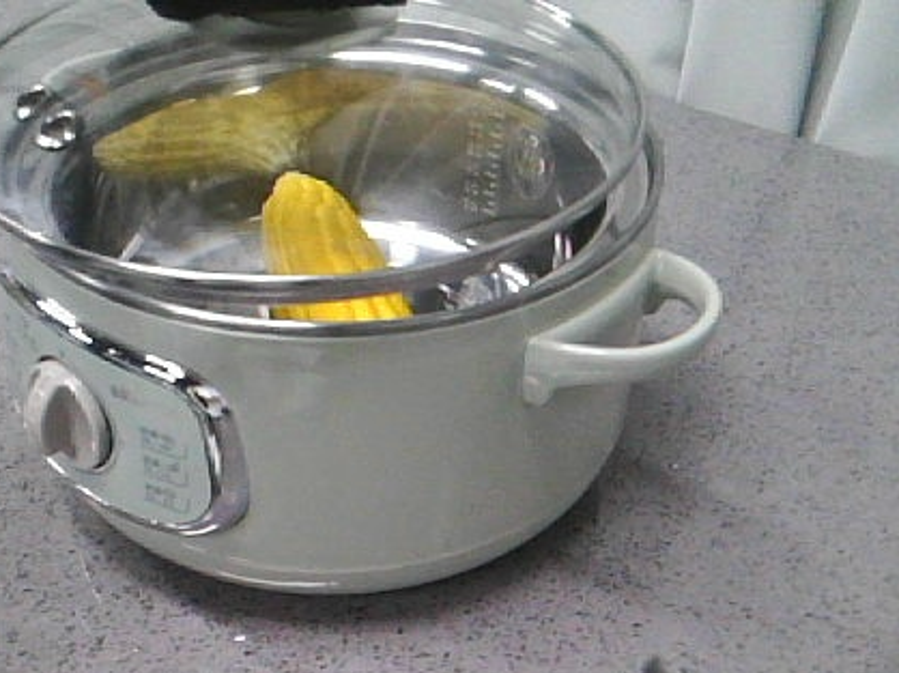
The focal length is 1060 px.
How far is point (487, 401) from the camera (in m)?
0.33
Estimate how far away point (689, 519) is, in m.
0.44
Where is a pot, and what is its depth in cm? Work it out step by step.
Location: (373, 463)
Edge pixels: (5, 296), (721, 296)
Size in the image = 721 − 5 = 716 px
Actual size ≈ 23.4 cm
Depth = focal length × actual size / size in the image = 1060 × 23.4 / 716 = 34.6 cm
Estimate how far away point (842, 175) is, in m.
0.65
